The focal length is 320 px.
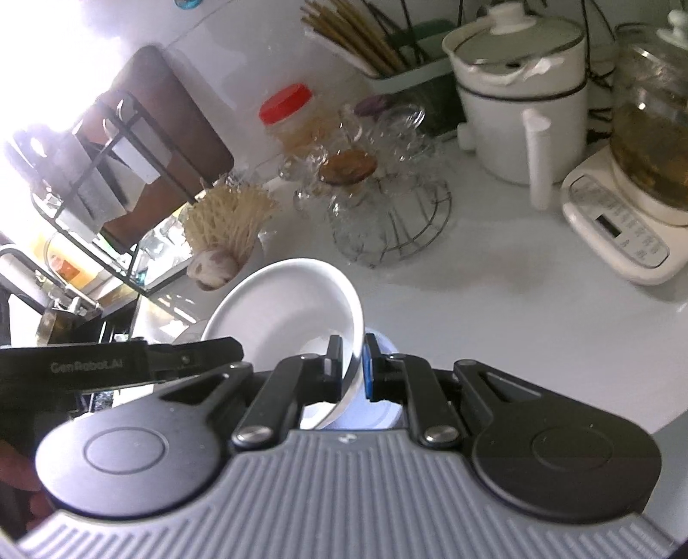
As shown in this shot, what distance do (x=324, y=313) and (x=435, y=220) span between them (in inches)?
9.79

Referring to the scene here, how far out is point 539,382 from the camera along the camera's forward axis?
0.23m

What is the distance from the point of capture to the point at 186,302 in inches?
20.80

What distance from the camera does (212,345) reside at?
160 mm

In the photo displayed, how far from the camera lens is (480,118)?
320mm

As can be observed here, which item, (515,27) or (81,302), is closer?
(515,27)

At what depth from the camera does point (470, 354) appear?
27.8 centimetres

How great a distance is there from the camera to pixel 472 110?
0.32m

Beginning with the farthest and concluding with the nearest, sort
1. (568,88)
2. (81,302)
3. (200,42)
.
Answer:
1. (81,302)
2. (200,42)
3. (568,88)

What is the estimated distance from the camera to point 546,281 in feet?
0.92

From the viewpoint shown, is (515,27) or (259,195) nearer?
(515,27)

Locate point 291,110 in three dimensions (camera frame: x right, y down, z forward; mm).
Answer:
(-86, -231, 435)

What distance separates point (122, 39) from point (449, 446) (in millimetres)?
665

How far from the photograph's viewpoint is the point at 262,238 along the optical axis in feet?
1.73

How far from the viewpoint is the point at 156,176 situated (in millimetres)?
424

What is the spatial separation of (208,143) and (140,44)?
24.4 centimetres

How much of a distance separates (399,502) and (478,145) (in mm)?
417

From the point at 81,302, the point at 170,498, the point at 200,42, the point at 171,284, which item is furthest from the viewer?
the point at 81,302

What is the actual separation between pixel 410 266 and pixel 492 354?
14.3 cm

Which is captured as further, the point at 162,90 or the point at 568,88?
the point at 162,90

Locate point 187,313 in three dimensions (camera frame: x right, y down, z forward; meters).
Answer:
(-0.286, 0.089, 0.507)

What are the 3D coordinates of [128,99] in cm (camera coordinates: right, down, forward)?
(-34.5, -25.9, 36.0)

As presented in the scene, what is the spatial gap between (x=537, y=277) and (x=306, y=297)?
0.24 metres
